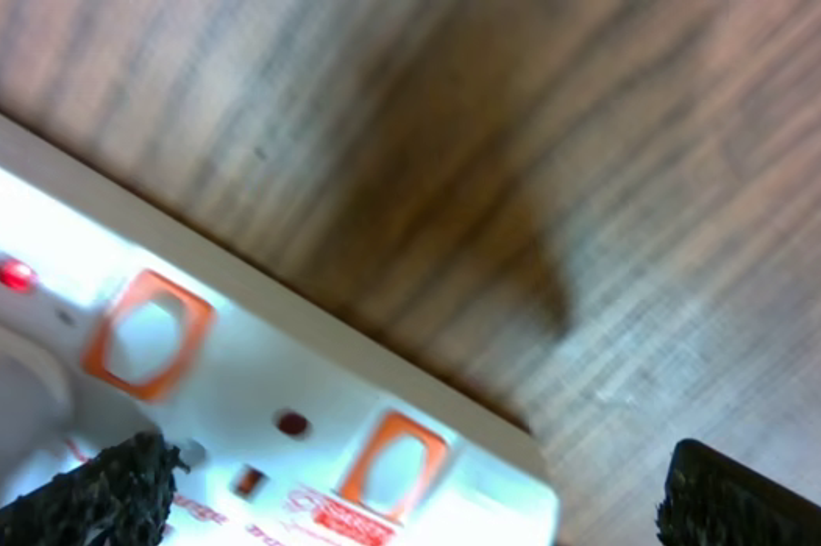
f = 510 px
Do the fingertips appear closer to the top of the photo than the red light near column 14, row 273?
no
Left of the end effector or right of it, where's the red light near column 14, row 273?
left
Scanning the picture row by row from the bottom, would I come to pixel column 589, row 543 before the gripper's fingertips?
yes
